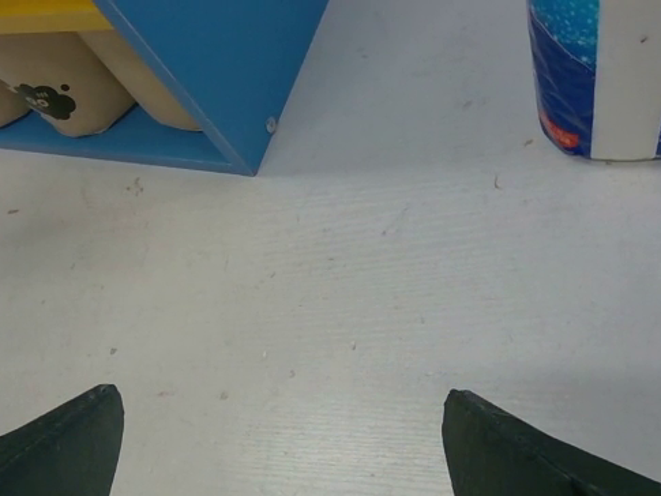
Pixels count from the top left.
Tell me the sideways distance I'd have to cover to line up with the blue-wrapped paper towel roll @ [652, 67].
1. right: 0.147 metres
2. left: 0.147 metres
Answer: 1
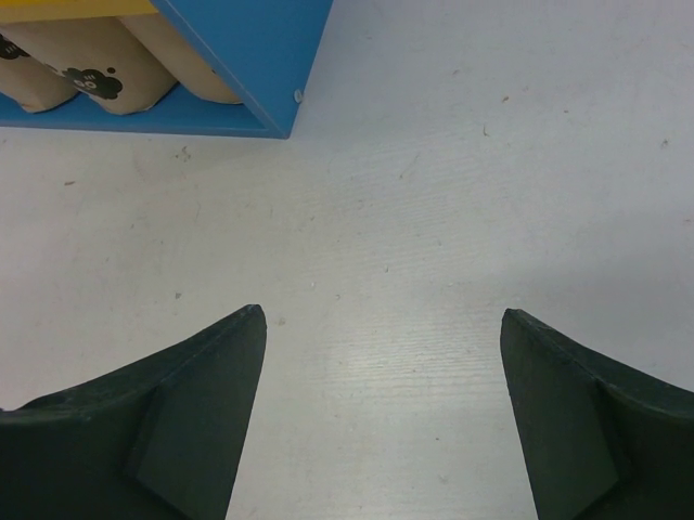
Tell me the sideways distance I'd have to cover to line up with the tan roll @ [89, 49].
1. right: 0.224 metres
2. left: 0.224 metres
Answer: 2
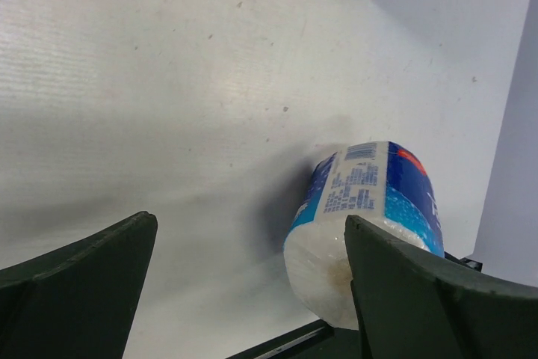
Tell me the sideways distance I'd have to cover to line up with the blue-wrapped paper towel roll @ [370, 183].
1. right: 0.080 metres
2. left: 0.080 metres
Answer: 1
